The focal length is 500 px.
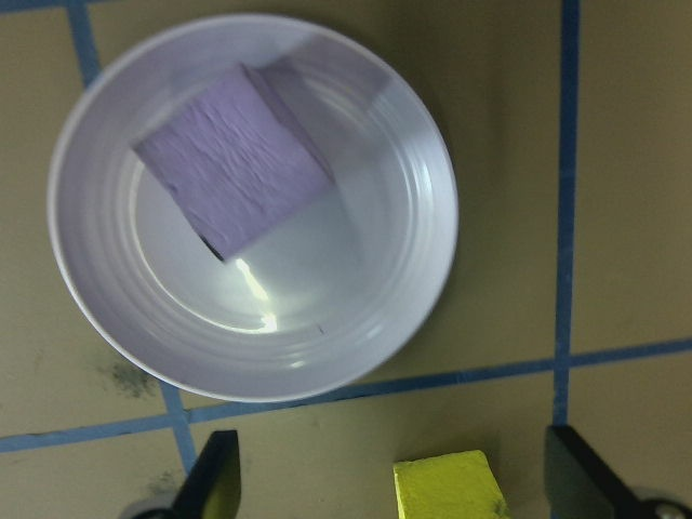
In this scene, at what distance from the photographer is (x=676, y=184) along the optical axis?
285 mm

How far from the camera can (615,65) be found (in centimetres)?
26.3

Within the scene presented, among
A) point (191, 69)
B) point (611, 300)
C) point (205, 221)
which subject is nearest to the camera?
point (205, 221)

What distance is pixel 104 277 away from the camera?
25.9 centimetres

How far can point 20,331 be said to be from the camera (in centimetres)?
28.3

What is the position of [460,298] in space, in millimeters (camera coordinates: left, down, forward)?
(-64, 25, 297)

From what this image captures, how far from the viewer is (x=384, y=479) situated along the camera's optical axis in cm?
33.2

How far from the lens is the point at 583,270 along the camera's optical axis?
297mm

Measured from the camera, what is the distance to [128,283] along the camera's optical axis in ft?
0.874

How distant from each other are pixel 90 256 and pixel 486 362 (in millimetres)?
233

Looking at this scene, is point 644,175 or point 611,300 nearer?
point 644,175

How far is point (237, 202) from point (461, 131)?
0.428 ft

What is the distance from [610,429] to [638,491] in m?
0.062

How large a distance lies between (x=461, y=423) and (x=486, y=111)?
0.194 meters

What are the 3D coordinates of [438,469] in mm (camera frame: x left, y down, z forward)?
(-55, 136, 319)

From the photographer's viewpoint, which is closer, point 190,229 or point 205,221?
point 205,221

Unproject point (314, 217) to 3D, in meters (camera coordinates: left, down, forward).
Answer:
(0.021, -0.021, 0.272)

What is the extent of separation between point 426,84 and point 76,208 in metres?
0.186

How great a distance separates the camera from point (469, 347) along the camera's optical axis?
30.7 cm

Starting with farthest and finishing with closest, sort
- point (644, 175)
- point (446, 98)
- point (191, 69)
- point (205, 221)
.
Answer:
point (644, 175), point (446, 98), point (191, 69), point (205, 221)

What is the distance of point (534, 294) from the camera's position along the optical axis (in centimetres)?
30.0

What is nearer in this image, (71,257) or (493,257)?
(71,257)

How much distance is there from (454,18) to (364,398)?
22.1cm
